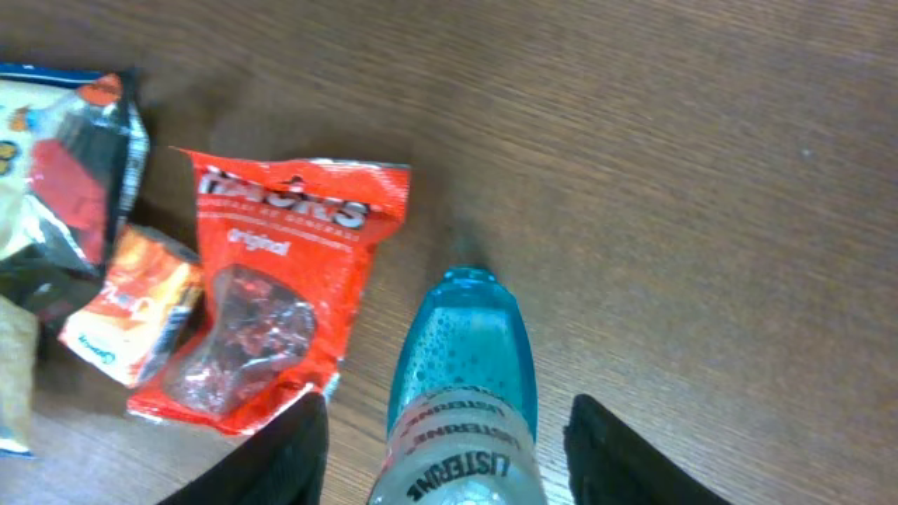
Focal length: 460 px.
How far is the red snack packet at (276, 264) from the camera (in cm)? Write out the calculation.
Real size: about 13.9 cm
Edges: (236, 433), (302, 161)
Size in pixels = sqrt((302 - 236)^2 + (433 - 161)^2) = 280 px
Distance = focal length * real size / size in pixels = 460 * 13.9 / 280 = 22.8 cm
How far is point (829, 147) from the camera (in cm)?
22.5
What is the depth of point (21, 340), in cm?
25.1
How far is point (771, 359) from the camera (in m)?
0.227
